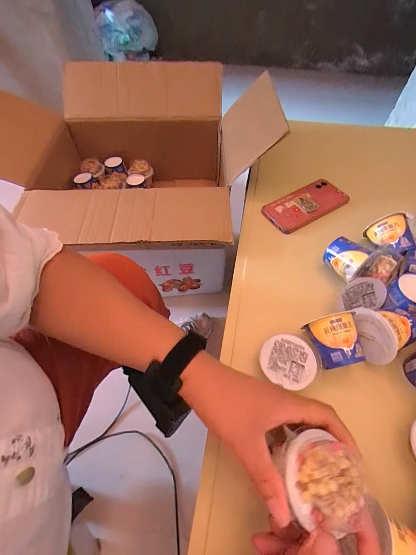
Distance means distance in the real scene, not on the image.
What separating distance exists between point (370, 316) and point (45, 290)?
1.228ft

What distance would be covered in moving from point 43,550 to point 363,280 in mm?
410

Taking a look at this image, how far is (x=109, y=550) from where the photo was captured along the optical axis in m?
0.551

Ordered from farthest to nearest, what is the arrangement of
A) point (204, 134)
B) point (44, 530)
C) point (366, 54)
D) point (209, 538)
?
point (366, 54) > point (204, 134) > point (209, 538) > point (44, 530)

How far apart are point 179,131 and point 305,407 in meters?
0.694

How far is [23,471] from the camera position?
19.2 centimetres

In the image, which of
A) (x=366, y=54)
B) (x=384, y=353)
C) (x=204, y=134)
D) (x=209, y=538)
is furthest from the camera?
(x=366, y=54)

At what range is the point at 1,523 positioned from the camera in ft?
0.553

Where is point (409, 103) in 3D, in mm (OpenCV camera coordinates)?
(815, -704, 1078)

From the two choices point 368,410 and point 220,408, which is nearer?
point 220,408

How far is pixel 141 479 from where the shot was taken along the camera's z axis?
62.0 cm

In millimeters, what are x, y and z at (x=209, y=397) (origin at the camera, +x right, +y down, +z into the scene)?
(2, 103, 229)

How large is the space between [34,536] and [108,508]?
52.9cm

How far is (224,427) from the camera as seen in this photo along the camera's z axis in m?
0.216

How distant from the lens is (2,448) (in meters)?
0.190

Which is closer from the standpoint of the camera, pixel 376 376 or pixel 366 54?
pixel 376 376

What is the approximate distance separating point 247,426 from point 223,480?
125mm

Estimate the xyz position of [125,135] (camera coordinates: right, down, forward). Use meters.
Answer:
(-0.217, -0.373, 0.699)

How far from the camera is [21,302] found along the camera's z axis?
0.233 m

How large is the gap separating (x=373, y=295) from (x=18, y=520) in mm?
422

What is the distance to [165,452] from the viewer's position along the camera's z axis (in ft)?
2.120

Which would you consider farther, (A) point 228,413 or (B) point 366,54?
(B) point 366,54

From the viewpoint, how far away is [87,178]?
65.3cm
